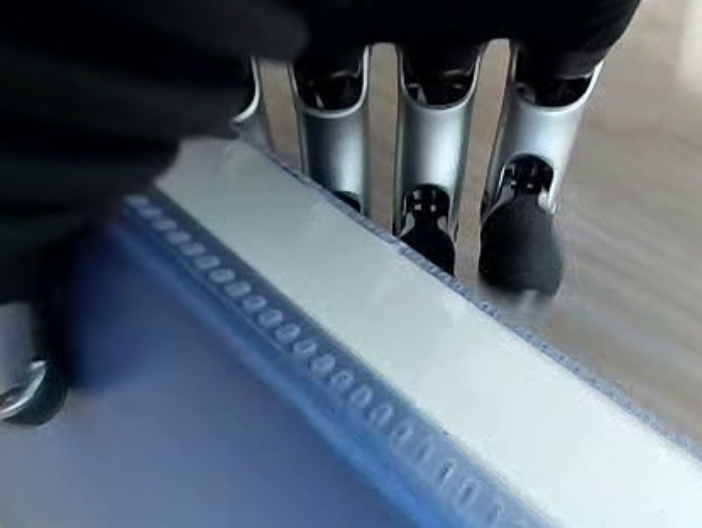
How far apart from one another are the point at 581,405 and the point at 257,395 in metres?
0.039

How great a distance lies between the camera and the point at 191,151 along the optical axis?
0.077 meters

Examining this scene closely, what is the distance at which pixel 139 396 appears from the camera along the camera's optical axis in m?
0.081

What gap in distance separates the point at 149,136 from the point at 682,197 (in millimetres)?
167

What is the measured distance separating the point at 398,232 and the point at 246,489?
0.076m

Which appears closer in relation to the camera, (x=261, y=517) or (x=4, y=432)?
(x=261, y=517)

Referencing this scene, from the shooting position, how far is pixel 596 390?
68mm

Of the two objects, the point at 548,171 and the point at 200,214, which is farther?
the point at 548,171

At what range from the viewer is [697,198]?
174mm

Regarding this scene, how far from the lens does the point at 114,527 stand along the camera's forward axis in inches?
4.35

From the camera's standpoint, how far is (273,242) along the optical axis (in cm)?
7.2

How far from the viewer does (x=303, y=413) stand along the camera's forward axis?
0.212 feet

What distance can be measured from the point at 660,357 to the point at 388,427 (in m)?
0.155

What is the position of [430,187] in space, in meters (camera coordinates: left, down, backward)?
(-0.019, -0.018, -0.135)

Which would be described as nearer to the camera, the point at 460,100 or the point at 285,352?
the point at 285,352

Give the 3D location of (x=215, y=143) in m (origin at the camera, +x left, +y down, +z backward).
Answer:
(0.020, -0.017, -0.079)

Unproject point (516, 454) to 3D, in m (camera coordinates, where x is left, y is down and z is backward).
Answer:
(-0.019, 0.022, -0.062)

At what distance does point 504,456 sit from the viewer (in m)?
0.062

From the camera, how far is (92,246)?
0.241ft
